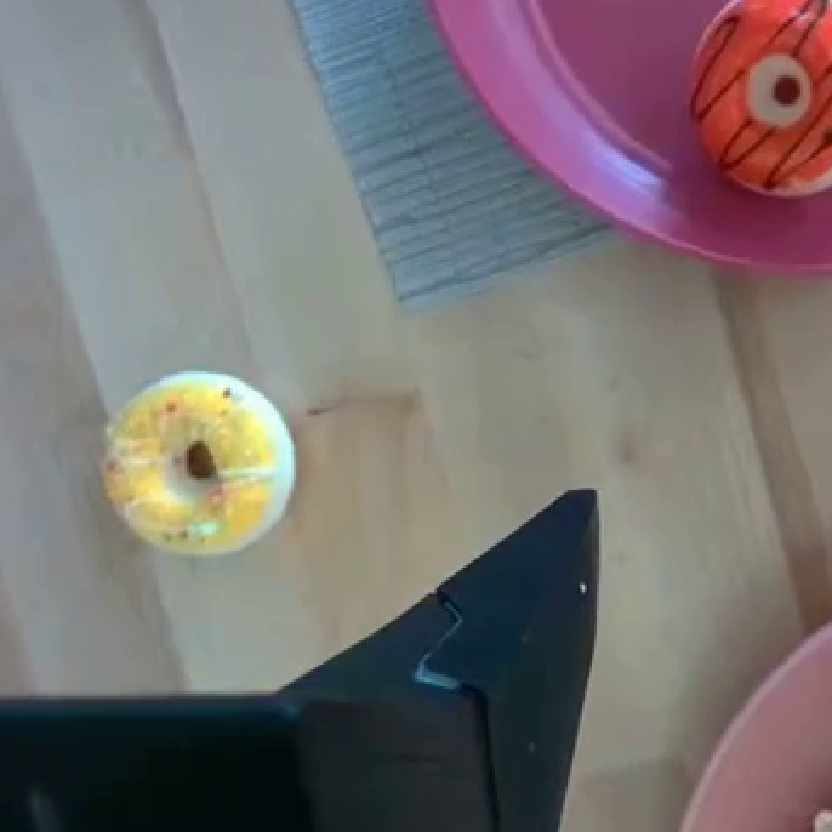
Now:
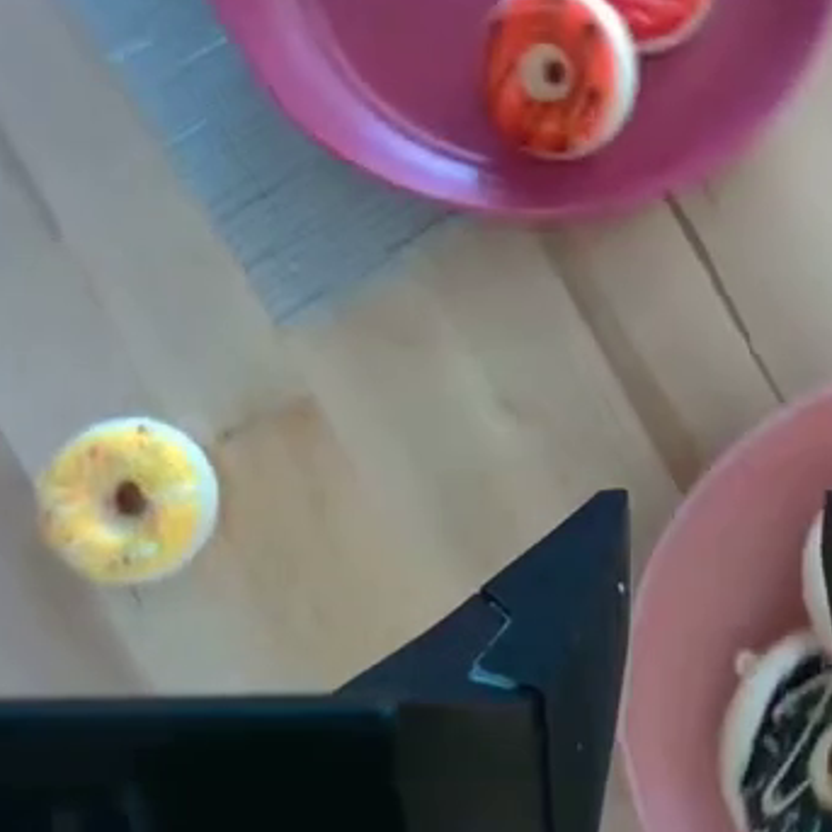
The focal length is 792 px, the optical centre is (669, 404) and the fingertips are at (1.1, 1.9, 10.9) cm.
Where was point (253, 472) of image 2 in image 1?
[336, 459]
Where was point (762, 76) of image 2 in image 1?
out of view
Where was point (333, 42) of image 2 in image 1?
[535, 4]
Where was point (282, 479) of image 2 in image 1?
[366, 473]
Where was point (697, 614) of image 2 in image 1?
[785, 759]
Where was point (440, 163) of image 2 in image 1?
[621, 163]
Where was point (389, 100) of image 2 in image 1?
[582, 81]
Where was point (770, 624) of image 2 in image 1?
out of view
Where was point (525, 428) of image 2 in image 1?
[641, 484]
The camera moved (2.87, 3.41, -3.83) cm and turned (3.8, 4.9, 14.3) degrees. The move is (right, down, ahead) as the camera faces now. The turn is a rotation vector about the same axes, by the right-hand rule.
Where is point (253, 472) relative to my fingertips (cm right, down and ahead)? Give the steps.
Match in image 1: (336, 459)
Lens distortion: small
With the camera's turn undone = (336, 459) rotated by (-3.8, -4.9, -14.3) degrees = (282, 609)
Shift in y = 609 − 472 = 137 px
Pixels from centre = 609 − 404 = 205 px
Depth = (focal length × move down − pixels from centre × move ahead) ÷ shift = (792 × 3.41 − 205 × (-3.83)) ÷ 137 = (2700.72 − (-785.15)) ÷ 137 = 3485.87 ÷ 137 = 25.4 cm
Right of the camera ≈ -13.5 cm
Down from the camera ≈ 2.2 cm
From the fingertips = (right, down, depth) − fingertips = (-13.5, 2.2, 25.4) − (1.1, 1.9, 10.9) = (-14.6, 0.3, 14.5) cm
Between the fingers? no
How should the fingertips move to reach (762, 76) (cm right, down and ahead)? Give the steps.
Match in image 1: out of view, so can't triangulate
Depth by eye ≈ 24.8 cm
Right of the camera = (x − centre x) × depth ÷ focal length = (762 − 669) × 24.8 ÷ 792 = 2.9 cm
Down from the camera = (y − centre y) × depth ÷ focal length = (76 − 404) × 24.8 ÷ 792 = -10.3 cm
From the fingertips = (right, down, depth) − fingertips = (2.9, -10.3, 24.8) − (1.1, 1.9, 10.9) = (1.8, -12.2, 13.9) cm
Between the fingers? no
